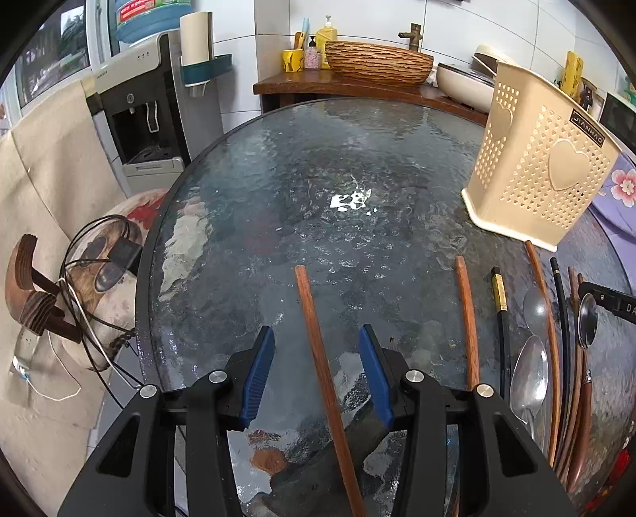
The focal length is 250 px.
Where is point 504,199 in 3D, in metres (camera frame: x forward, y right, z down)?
(0.163, 0.165, -0.061)

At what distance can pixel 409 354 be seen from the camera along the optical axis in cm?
12.9

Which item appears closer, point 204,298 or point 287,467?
point 287,467

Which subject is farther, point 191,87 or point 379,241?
point 191,87

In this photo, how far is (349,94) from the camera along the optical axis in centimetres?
59.4

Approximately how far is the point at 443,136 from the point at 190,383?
0.473m

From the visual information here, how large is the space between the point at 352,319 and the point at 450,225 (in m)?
0.131

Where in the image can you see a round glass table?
(302,166)

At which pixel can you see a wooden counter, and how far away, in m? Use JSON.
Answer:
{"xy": [302, 86], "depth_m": 0.592}

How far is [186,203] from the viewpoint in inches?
8.27

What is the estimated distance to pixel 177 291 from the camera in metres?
0.151

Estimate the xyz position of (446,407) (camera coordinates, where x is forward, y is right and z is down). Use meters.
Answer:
(0.060, 0.041, 0.044)

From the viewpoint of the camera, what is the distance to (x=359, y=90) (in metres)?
0.576

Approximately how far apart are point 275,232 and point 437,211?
149 mm

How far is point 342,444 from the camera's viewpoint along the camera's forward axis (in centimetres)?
9.7

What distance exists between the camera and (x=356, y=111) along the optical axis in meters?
0.382

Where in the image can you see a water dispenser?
(139, 119)

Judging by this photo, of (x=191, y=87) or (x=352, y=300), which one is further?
(x=191, y=87)

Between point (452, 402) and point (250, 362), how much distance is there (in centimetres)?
7.2

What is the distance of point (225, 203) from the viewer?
0.685 feet
